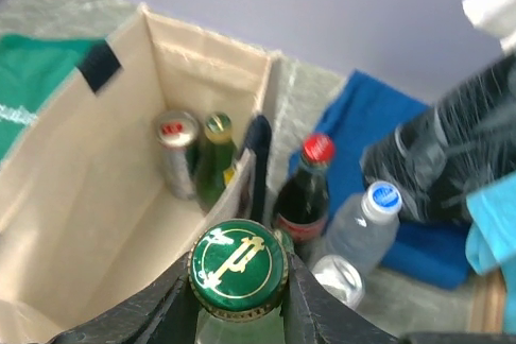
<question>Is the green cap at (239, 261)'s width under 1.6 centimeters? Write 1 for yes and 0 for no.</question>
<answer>0</answer>
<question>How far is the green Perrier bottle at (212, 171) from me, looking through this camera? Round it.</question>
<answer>~47 centimeters</answer>
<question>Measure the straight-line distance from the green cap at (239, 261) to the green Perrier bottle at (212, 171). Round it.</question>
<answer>~36 centimeters</answer>
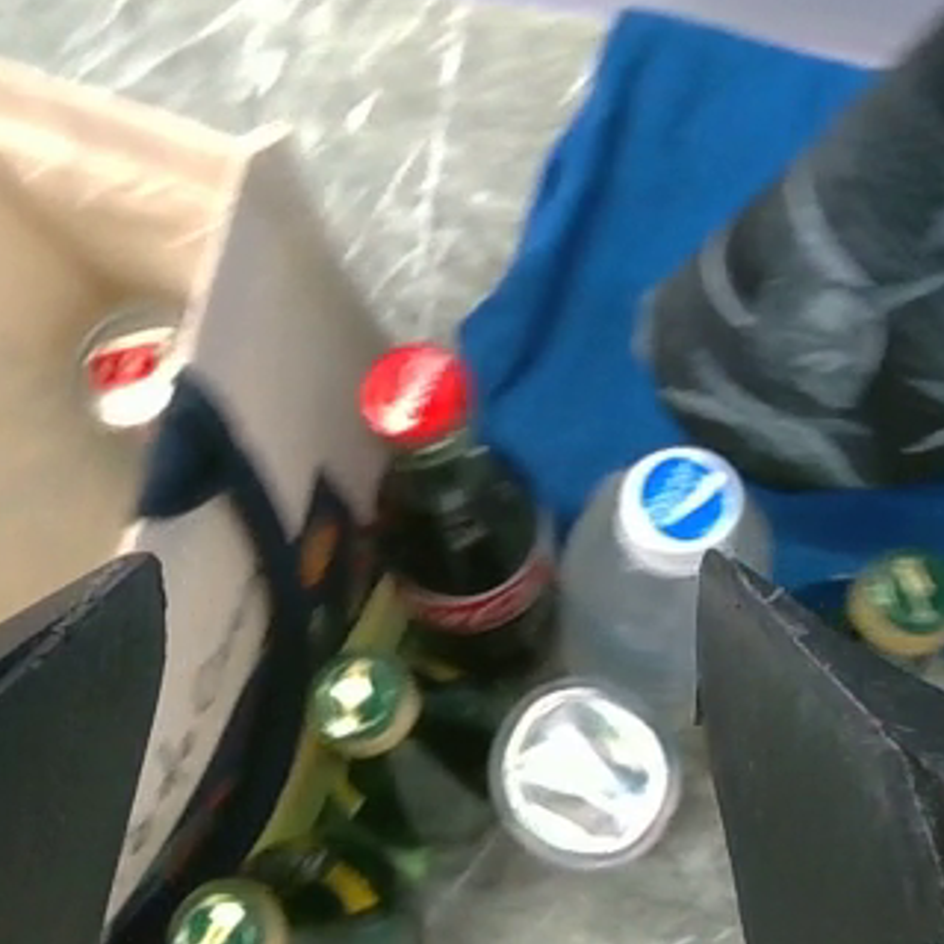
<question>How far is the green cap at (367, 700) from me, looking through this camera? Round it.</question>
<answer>~32 centimeters</answer>
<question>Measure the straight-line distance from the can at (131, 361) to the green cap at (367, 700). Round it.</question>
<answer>~18 centimeters</answer>
